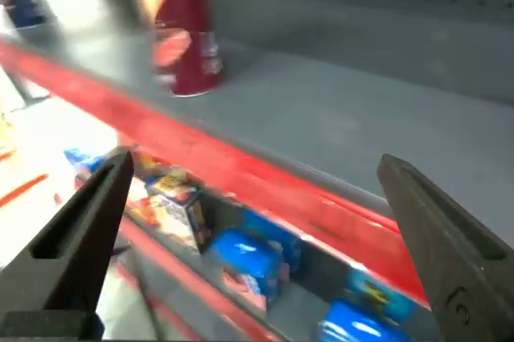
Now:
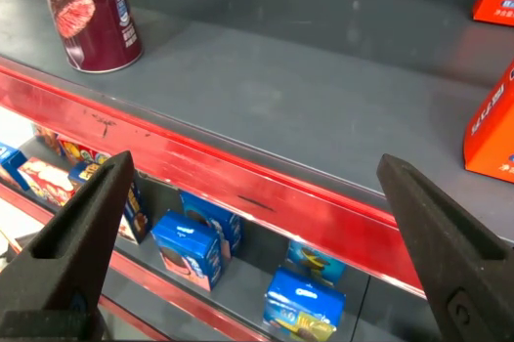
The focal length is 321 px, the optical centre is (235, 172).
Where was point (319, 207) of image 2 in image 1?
[385, 238]
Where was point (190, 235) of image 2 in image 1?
[250, 252]
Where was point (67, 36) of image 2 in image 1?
[164, 65]
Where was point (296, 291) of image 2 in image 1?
[353, 324]
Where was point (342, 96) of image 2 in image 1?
[418, 128]
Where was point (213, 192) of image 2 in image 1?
[277, 211]
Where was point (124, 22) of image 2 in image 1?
[213, 53]
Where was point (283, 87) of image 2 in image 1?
[356, 117]
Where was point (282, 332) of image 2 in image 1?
out of view
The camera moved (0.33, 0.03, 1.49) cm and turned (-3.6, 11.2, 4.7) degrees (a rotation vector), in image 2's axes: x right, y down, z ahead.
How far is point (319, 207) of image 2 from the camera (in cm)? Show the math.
Match in image 1: (385, 238)
Lens distortion: small
Without the rotation = (385, 238) rotated by (3.6, -11.2, -4.7) degrees = (317, 204)
Parallax in y = 204 - 207 = -3 px, too small to triangulate
Estimated depth ≈ 19.1 cm
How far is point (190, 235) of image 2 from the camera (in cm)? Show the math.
Match in image 1: (250, 252)
Lens distortion: small
Without the rotation = (250, 252) rotated by (3.6, -11.2, -4.7) degrees = (193, 232)
Parallax in x = 193 - 190 = 3 px, too small to triangulate
Estimated depth ≈ 48.7 cm
